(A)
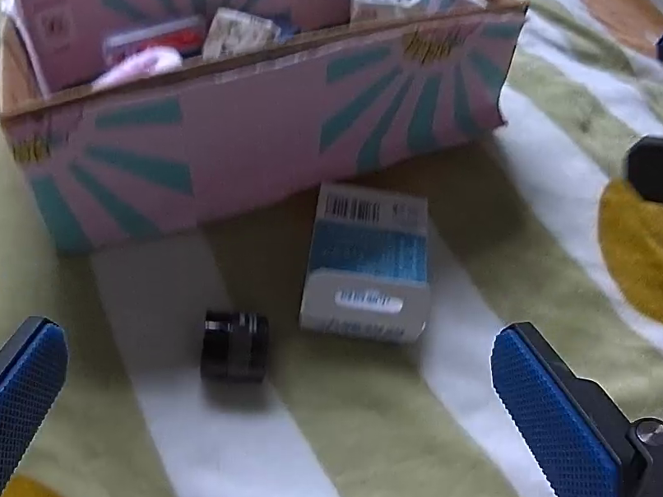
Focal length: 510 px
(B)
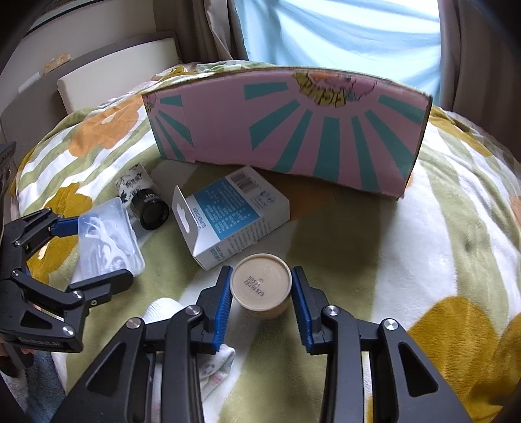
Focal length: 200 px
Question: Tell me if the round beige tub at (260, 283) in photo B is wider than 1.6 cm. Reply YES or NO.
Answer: YES

